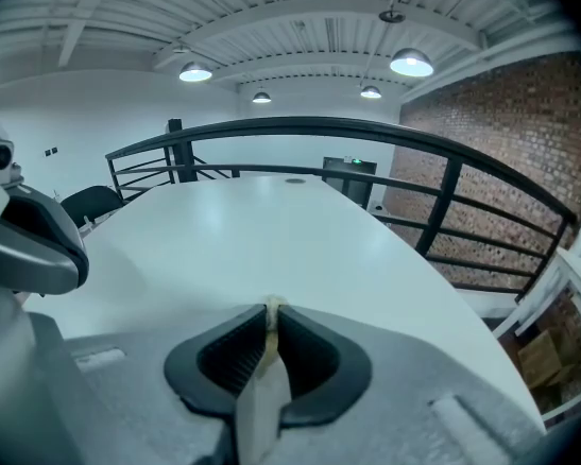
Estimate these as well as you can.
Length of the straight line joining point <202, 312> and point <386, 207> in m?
Somewhere around 6.53 m.
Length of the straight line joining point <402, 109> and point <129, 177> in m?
Somewhere around 7.85 m.
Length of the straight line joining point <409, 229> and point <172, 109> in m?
Somewhere around 6.51 m.
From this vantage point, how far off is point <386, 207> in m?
The camera is 5.49 m from point <386, 207>.
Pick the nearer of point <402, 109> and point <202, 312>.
Looks like point <202, 312>.
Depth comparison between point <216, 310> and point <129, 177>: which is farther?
Probably point <129, 177>.
